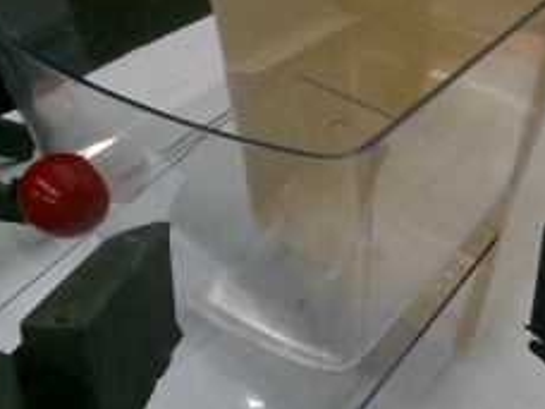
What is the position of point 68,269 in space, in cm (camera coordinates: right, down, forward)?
(-10.8, 3.5, 28.4)

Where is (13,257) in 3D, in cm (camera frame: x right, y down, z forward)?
(-14.3, 2.9, 29.7)

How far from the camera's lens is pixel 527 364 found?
21.2 centimetres

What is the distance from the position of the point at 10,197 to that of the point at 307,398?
0.572 ft

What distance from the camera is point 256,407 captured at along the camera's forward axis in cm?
21.4

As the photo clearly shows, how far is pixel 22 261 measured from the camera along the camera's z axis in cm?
29.3

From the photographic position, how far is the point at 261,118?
0.258m

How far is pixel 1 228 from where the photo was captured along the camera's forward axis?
31.6cm

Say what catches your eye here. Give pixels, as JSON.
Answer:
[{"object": "red knob", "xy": [63, 197]}]

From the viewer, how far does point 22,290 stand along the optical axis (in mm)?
278

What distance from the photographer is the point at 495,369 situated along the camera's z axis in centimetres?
21.2

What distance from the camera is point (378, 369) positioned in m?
0.219

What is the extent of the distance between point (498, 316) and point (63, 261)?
0.737 ft
